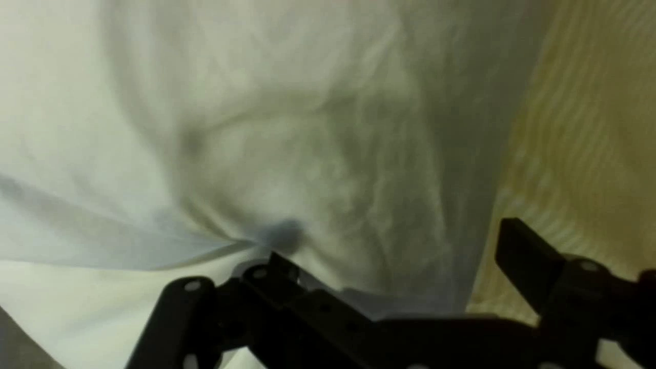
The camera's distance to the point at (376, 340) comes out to 8 cm.
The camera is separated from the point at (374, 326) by 8 cm.
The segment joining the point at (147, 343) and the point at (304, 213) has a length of 8 cm.
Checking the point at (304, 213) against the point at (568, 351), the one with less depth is the point at (568, 351).
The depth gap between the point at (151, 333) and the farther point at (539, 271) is 4 cm.
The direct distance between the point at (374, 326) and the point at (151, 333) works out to 5 cm.
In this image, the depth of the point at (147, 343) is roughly 9 cm.
